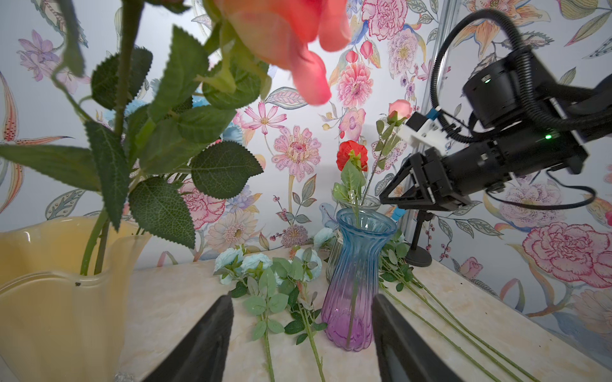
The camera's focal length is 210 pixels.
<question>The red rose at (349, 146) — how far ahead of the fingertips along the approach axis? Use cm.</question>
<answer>41.7 centimeters</answer>
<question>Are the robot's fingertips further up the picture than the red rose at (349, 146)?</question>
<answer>No</answer>
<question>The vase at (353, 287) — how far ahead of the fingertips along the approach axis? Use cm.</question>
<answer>18.9 centimeters</answer>
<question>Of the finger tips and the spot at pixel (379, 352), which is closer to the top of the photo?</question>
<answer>The finger tips</answer>
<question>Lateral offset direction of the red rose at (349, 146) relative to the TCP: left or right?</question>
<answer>Right</answer>
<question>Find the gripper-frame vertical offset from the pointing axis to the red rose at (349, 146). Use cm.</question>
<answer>5.9 centimeters down</answer>
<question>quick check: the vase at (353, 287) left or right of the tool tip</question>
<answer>Right</answer>
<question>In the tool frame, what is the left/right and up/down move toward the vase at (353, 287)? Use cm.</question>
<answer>8.6 centimeters right, 21.9 centimeters down</answer>
